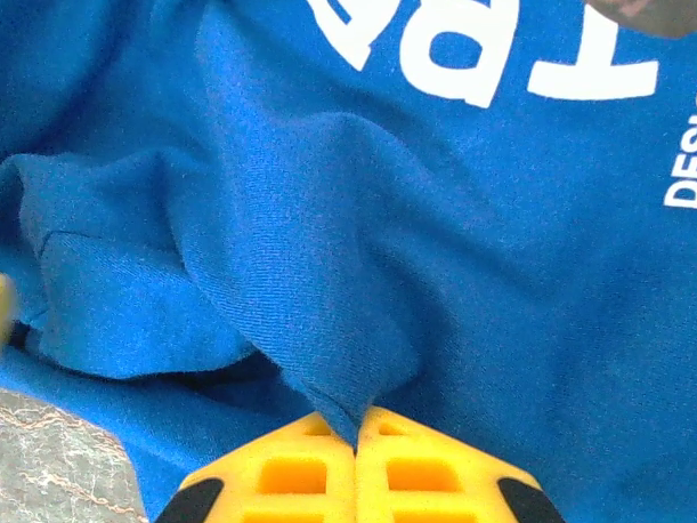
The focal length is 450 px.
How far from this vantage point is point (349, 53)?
120 mm

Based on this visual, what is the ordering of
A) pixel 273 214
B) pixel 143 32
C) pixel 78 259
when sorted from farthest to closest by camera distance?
pixel 143 32 → pixel 78 259 → pixel 273 214

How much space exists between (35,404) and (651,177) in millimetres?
253

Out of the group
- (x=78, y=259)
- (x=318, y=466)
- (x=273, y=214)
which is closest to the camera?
(x=318, y=466)

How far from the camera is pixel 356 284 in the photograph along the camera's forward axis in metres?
0.10

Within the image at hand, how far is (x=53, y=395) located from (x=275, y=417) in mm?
62

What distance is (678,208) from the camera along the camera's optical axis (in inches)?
4.05

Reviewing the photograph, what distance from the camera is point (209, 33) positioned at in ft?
0.41

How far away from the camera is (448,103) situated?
0.12 m

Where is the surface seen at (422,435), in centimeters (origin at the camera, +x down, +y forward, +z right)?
(3.0, 7.6, 1.3)

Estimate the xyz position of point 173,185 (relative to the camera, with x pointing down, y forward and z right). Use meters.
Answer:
(-0.023, 0.136, -0.053)

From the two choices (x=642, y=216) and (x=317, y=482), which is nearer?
(x=317, y=482)

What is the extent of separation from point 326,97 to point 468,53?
39mm

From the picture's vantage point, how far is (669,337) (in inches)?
4.08

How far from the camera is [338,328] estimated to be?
3.55 inches

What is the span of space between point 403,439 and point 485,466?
0.048ft

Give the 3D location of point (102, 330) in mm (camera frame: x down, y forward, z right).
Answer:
(18, 119, -65)

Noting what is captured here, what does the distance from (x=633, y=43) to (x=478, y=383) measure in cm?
8.9

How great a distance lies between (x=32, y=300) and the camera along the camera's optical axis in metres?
0.13

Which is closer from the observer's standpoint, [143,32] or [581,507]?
[581,507]

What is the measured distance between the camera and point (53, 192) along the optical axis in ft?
0.42

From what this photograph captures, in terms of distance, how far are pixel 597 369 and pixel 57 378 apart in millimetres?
144
